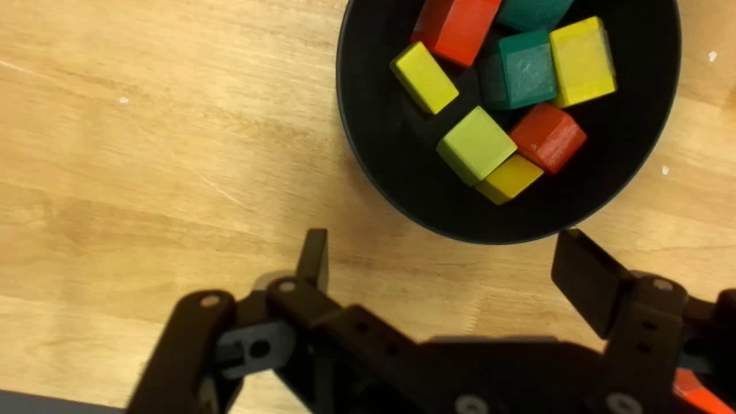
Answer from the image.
Query: How much jaw opening does the thin yellow block at pixel (x=425, y=77) require?
a) 0.9 inches
b) 0.4 inches
Result: a
Query: how wide the smaller red block at pixel (x=547, y=137) is?
a) 0.3 inches
b) 2.9 inches
c) 1.4 inches
d) 0.7 inches
Result: c
Query: will need to grip the pale yellow-green block at pixel (x=476, y=146), how wide is it
a) 1.5 inches
b) 2.6 inches
Result: a
Query: So how far away from us is the pale yellow-green block at pixel (x=476, y=146) in this picture?
a) 4.4 inches
b) 9.6 inches
c) 2.0 inches
Result: b
Query: How far do you reckon the thin yellow block at pixel (x=425, y=77) is from the large red block at pixel (x=460, y=28)?
a) 1.2 inches
b) 1.9 inches
c) 0.5 inches
d) 0.7 inches
Result: a
Query: depth from camera for the green block at pixel (x=526, y=69)
a) 8.9 inches
b) 13.1 inches
Result: a
Query: What's the overall length of the thin yellow block at pixel (x=425, y=77)?
a) 1.0 inches
b) 1.5 inches
Result: b
